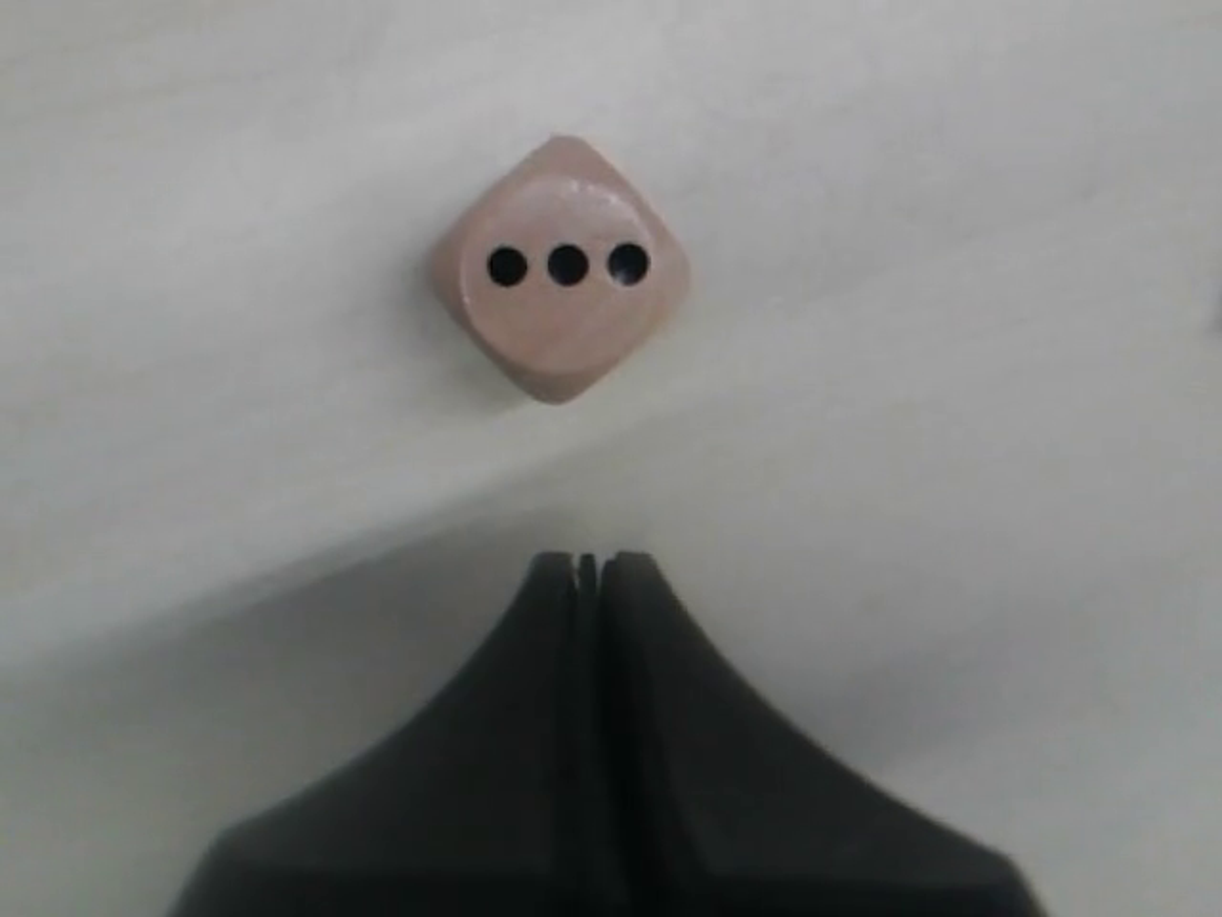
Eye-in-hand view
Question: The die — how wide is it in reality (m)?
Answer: 0.03 m

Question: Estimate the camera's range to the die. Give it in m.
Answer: 0.13 m

